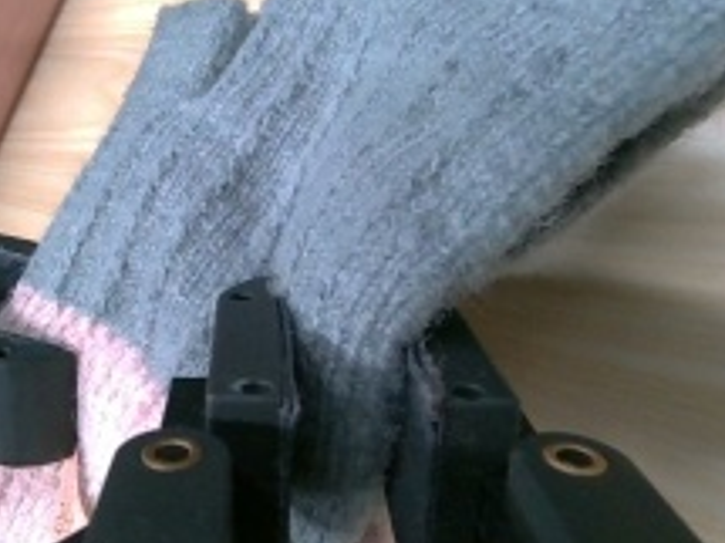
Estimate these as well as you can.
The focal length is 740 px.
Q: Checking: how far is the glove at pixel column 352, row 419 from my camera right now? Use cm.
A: It's roughly 9.0 cm from the lens.
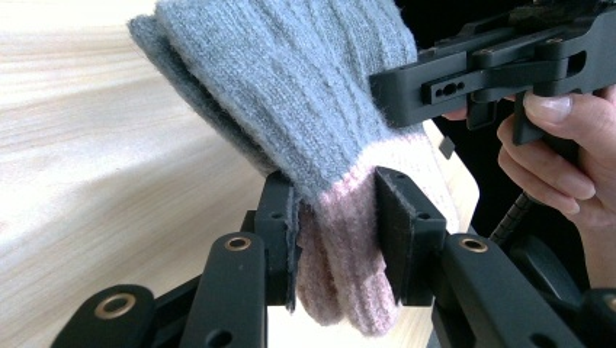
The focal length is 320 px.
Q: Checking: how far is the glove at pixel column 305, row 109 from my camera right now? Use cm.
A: It's roughly 9.2 cm from the lens.
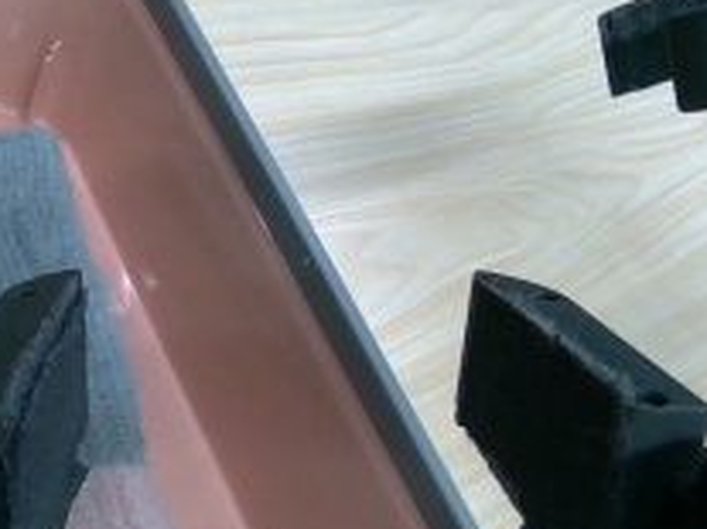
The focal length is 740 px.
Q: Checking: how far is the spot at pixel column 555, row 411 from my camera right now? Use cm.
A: It's roughly 8.6 cm from the lens.
